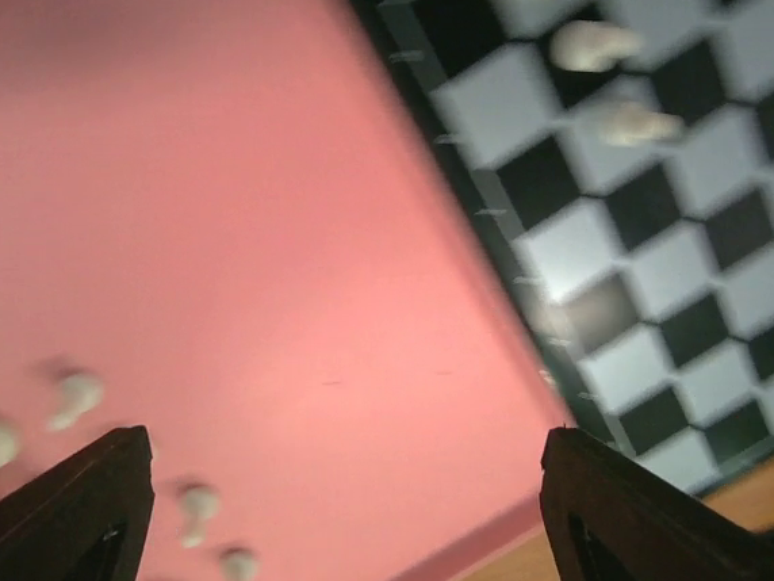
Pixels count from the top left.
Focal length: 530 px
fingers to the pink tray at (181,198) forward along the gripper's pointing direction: 4in
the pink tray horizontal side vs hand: left
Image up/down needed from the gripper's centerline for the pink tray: up
